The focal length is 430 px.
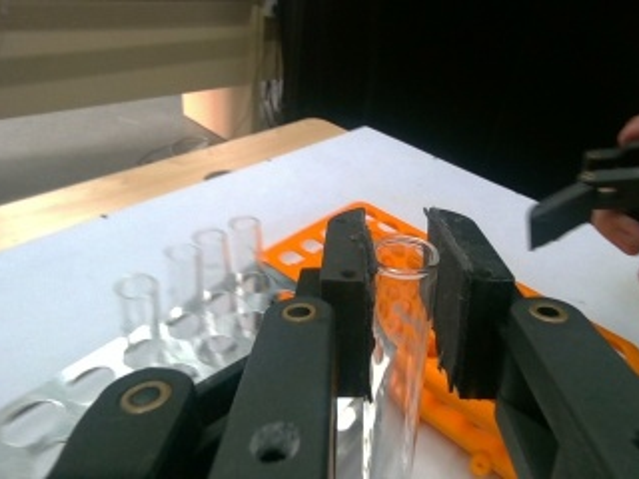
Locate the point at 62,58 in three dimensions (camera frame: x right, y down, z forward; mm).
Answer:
(-789, -559, 1384)

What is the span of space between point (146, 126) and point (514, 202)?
206.2 cm

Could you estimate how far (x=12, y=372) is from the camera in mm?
270

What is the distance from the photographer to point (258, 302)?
0.775ft

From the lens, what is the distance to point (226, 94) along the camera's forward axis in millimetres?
1991

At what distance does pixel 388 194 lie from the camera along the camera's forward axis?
1.625ft

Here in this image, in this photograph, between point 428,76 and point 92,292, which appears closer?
point 92,292

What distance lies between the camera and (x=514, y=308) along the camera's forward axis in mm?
72

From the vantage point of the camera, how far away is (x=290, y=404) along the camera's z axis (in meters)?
0.054

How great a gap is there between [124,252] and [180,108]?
2238mm

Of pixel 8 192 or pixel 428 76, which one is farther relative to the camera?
pixel 8 192

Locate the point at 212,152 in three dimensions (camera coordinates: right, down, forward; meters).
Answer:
(-0.139, -0.115, 0.582)

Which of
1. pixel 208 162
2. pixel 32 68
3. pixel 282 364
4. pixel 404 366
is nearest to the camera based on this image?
pixel 282 364

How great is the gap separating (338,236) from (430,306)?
2.5 cm

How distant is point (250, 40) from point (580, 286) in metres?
1.731

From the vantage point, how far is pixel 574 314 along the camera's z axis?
2.71 inches

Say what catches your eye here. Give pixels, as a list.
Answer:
- clear glass test tube (400, 330)

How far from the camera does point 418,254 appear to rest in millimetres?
93
